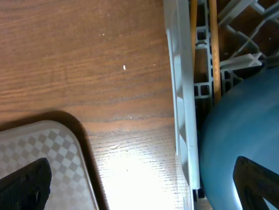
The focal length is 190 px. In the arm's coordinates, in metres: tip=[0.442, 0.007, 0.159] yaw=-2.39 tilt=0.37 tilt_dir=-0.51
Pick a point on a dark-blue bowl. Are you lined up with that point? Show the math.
Dark-blue bowl: pixel (268, 116)
Spot straight below the gripper: (152, 120)
Error right in the image ≈ 0.096 m
Error up in the image ≈ 0.021 m
Image right, in the arm's axes = (cos(yaw), sin(yaw)) = (cos(-2.39), sin(-2.39)) = (-0.731, -0.683)
Image up, in the arm's axes = (-sin(yaw), cos(yaw)) = (0.683, -0.731)
Move = error right × image right + error up × image up = 0.096 × (-0.731, -0.683) + 0.021 × (0.683, -0.731) = (-0.056, -0.081) m
New position = tip + move = (0.442, 0.007) + (-0.056, -0.081) = (0.386, -0.074) m
Distance to move = √((-0.056)² + (-0.081)²) = 0.098 m
Lined up (within 0.02 m)? 0.098 ≥ 0.02, so no
